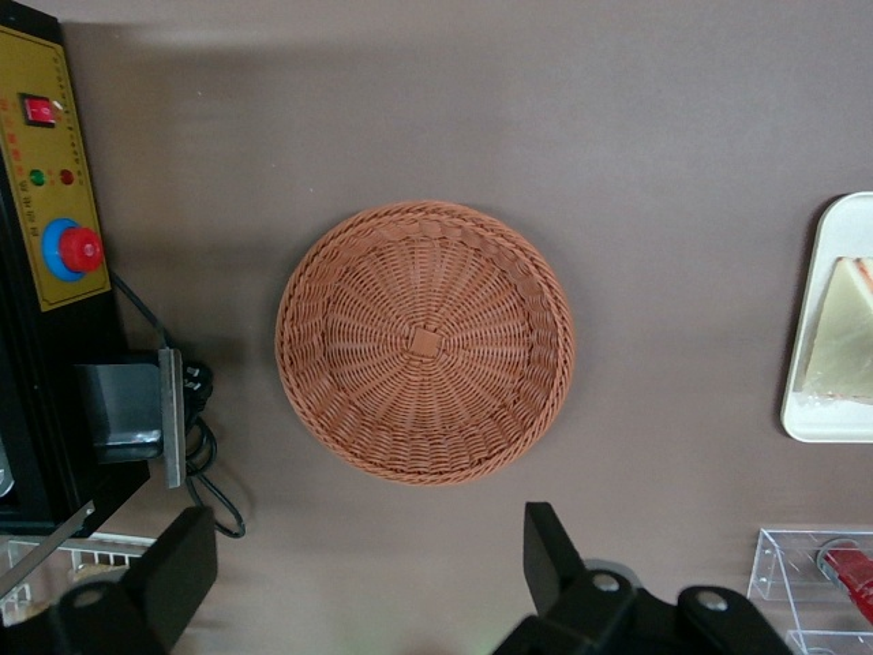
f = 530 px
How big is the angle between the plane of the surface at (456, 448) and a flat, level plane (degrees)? 51°
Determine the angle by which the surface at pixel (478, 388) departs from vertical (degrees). 85°
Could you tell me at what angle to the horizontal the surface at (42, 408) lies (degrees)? 81°
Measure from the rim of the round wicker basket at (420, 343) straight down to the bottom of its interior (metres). 0.046 m
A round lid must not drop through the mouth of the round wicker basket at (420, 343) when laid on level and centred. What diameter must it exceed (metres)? 0.274 m
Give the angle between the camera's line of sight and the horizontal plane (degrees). 73°
